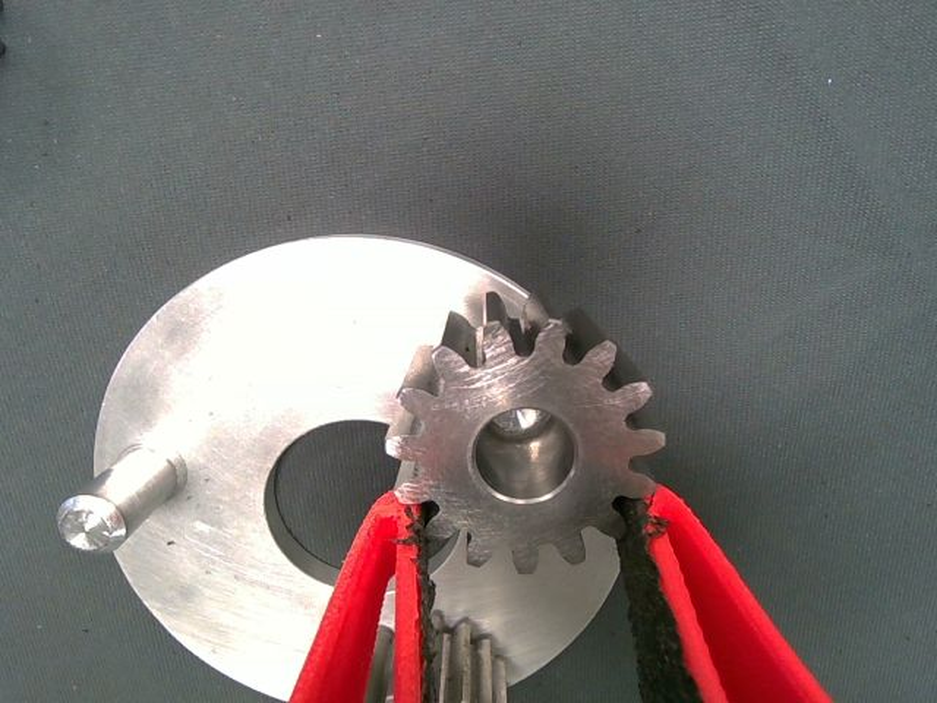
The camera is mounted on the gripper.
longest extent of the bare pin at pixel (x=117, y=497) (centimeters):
2.8
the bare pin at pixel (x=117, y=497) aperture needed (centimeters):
1.4
